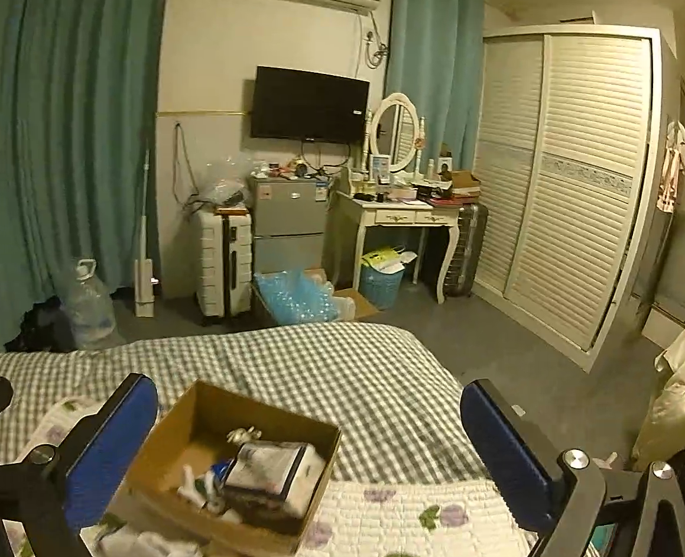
What's the camera depth reading for the bed at column 311, row 366, in m? Just the number.
Answer: 0.69
Does the point at column 51, row 77 lie beyond 1 m of the camera?
Answer: yes
Tell me the distance from the viewpoint to the point at column 268, row 308. Use m. Just the number.
Answer: 1.68
